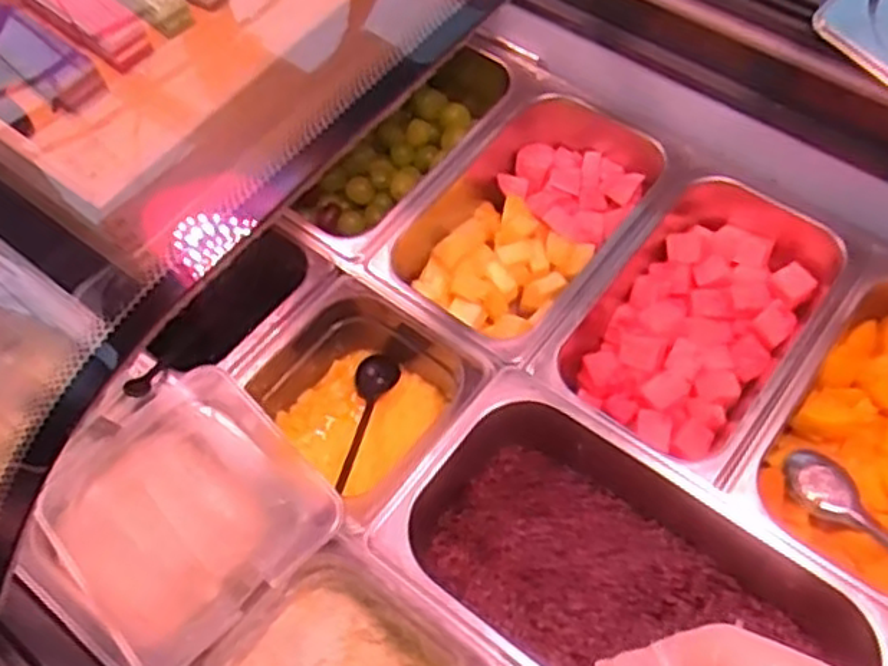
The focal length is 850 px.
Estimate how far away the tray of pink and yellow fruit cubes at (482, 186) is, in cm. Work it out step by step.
Edge pixels: (602, 110), (443, 327)
Real size ≈ 23.6 cm
Apparent size = √((602 − 443)² + (327 − 110)²) = 269 px
Depth = focal length × real size / apparent size = 850 × 23.6 / 269 = 74.6 cm
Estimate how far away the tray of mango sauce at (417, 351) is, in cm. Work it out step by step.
Edge pixels: (480, 350), (347, 513)
Real size ≈ 16.9 cm
Apparent size = √((480 − 347)² + (513 − 350)²) = 210 px
Depth = focal length × real size / apparent size = 850 × 16.9 / 210 = 68.4 cm
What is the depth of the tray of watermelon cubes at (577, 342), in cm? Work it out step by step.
Edge pixels: (725, 176), (572, 395)
Real size ≈ 21.5 cm
Apparent size = √((725 − 572)² + (395 − 176)²) = 267 px
Depth = focal length × real size / apparent size = 850 × 21.5 / 267 = 68.4 cm
